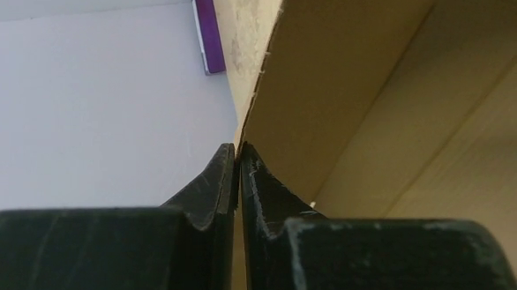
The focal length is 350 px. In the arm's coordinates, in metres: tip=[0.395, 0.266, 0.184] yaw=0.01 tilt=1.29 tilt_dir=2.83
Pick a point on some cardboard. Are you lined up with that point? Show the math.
Cardboard: at (382, 112)
Going straight down, the gripper lands at: (495, 100)
Offset right in the picture ≈ -0.044 m
Offset up in the picture ≈ -0.030 m
Picture right, in the arm's axes = (cos(yaw), sin(yaw)) = (cos(0.01), sin(0.01)) = (1.000, 0.010)
Picture up, in the arm's axes = (-sin(yaw), cos(yaw)) = (-0.010, 1.000)
Move = offset right · picture right + offset up · picture up = -0.044 · (1.000, 0.010) + (-0.030) · (-0.010, 1.000) = (-0.044, -0.030) m
Goal = tip + move = (0.395, 0.266) + (-0.044, -0.030) = (0.351, 0.236) m
Length of the move = √((-0.044)² + (-0.030)²) = 0.053 m
Lined up (within 0.02 m)? 0.053 ≥ 0.02, so no
